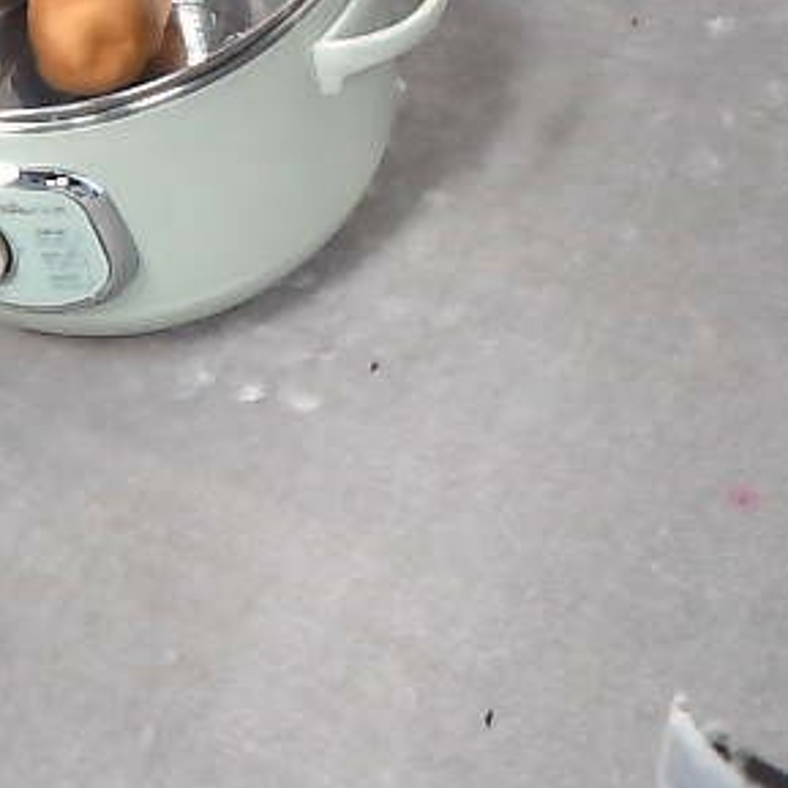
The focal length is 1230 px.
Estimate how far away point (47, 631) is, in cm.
48.3
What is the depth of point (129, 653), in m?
0.473
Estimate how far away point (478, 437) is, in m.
0.500
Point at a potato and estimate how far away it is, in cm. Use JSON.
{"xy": [94, 4], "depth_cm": 51.5}
